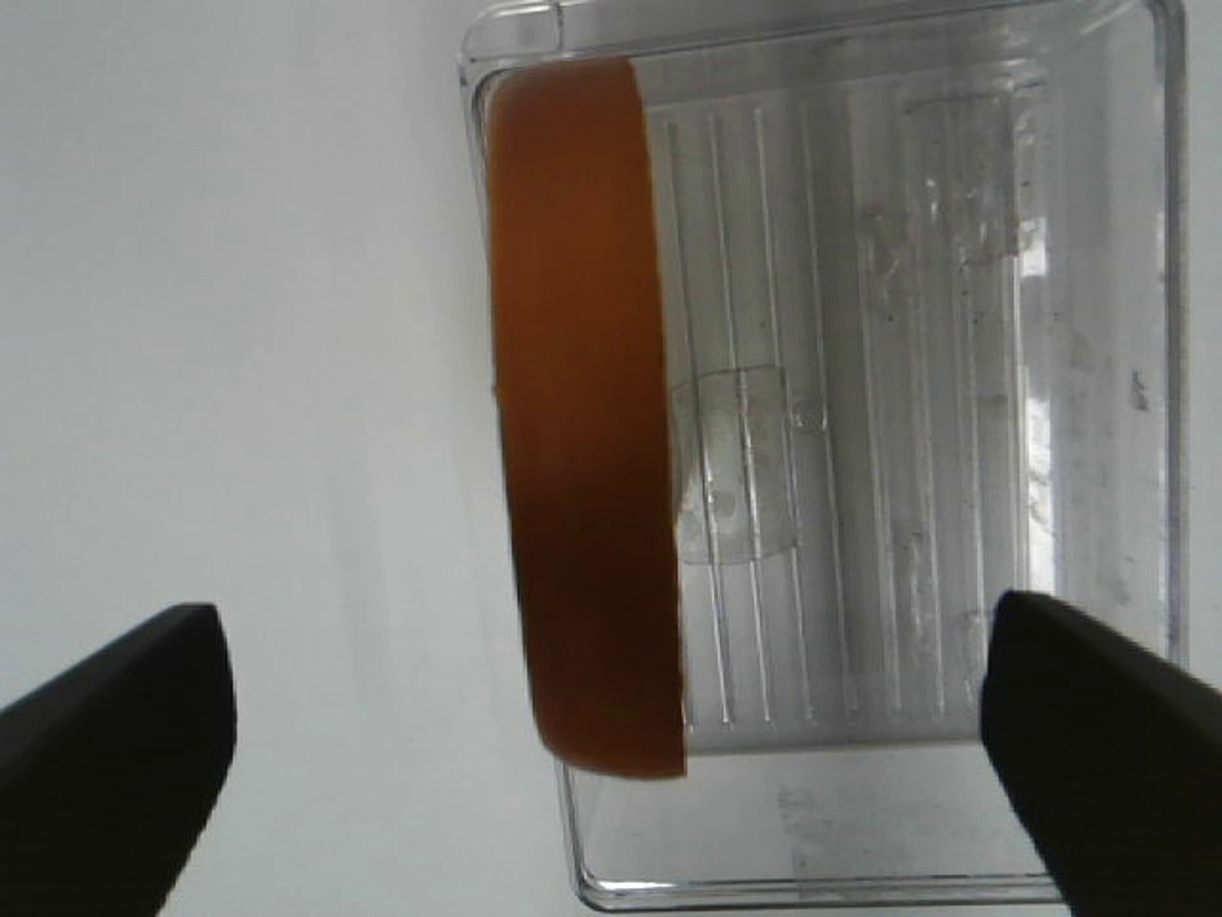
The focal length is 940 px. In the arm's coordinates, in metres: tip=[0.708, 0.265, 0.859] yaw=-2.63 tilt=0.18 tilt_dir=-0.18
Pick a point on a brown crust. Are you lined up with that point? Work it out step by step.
Brown crust: pixel (579, 344)
Where the gripper would land: (606, 664)
Error right in the picture: about -0.002 m
Error up in the picture: about 0.044 m
Picture right, in the arm's axes = (cos(yaw), sin(yaw)) = (cos(-2.63), sin(-2.63)) = (-0.872, -0.490)
Picture up, in the arm's axes = (-sin(yaw), cos(yaw)) = (0.490, -0.872)
Move = error right * picture right + error up * picture up = -0.002 * (-0.872, -0.490) + 0.044 * (0.490, -0.872) = (0.023, -0.037) m
New position = tip + move = (0.708, 0.265) + (0.023, -0.037) = (0.731, 0.228) m
Distance to move = sqrt(0.023^2 + (-0.037)^2) = 0.044 m
Lined up (within 0.02 m)? 0.044 >= 0.02, so no
